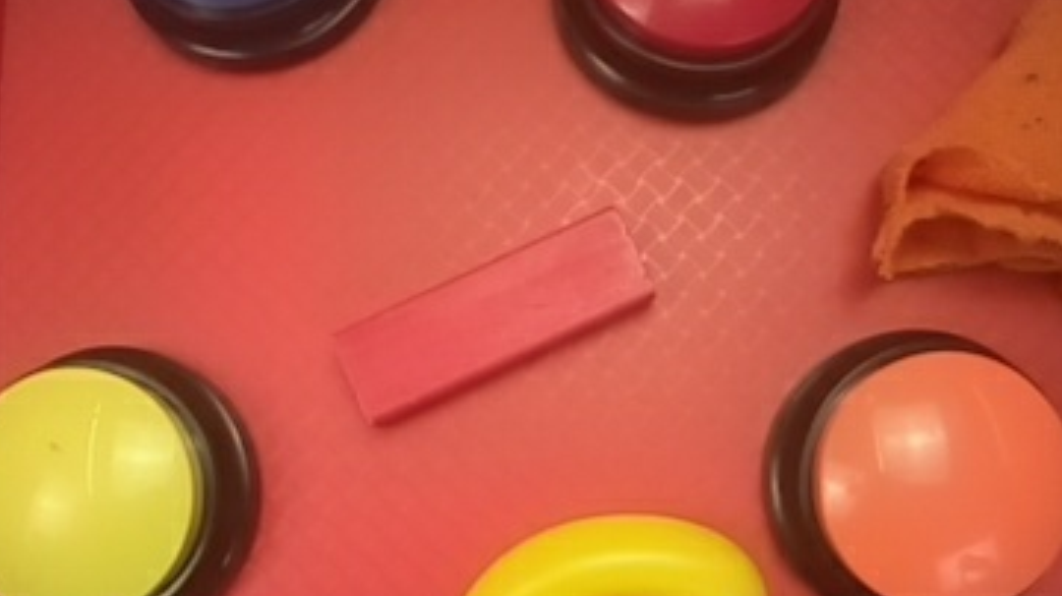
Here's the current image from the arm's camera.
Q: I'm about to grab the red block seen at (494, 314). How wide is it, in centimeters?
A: It's about 2.9 cm across.
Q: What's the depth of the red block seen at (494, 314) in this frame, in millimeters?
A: About 281 mm from the camera.
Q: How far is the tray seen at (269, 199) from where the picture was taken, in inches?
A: Its depth is about 11.5 in.
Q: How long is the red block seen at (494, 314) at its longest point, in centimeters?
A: About 9.0 cm.
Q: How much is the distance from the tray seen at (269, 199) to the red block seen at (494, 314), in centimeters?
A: Straight line: 7.9 cm.
